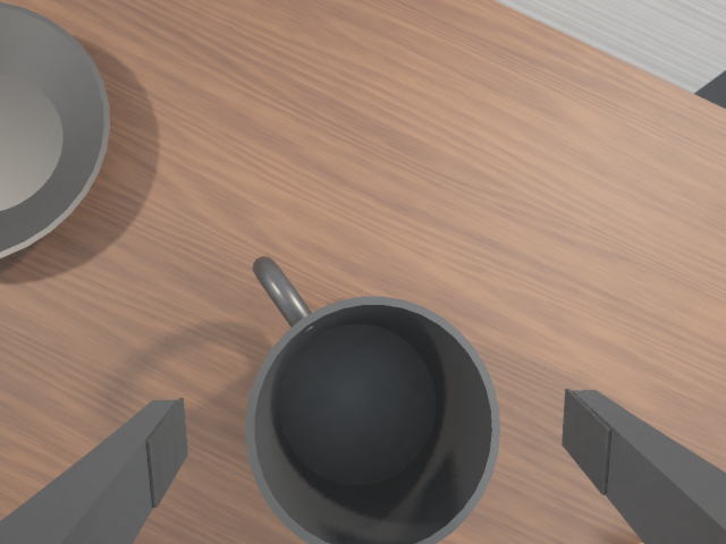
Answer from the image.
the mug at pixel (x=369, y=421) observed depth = 266 mm
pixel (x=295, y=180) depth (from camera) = 290 mm
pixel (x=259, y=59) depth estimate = 302 mm
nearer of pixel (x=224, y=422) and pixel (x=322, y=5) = pixel (x=224, y=422)
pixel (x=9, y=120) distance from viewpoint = 281 mm
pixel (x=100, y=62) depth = 295 mm
